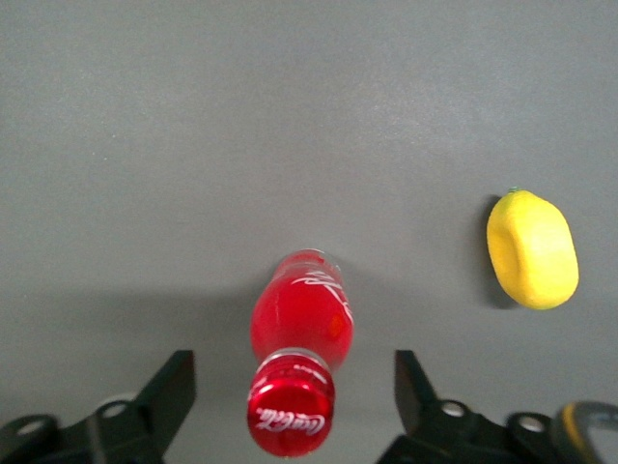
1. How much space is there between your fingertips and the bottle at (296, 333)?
0.7 in
